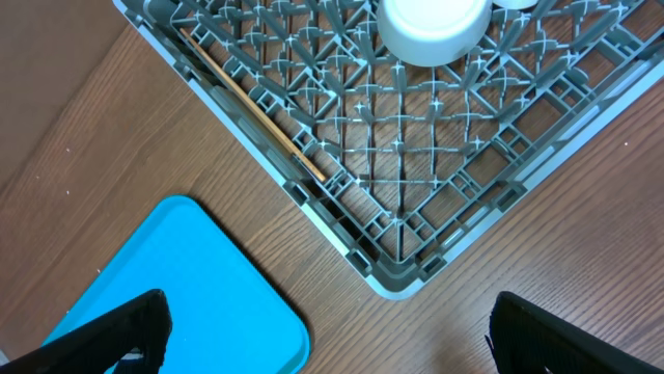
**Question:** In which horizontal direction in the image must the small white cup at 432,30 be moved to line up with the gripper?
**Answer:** left

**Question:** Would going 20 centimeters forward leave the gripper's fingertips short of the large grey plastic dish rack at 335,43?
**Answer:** Yep.

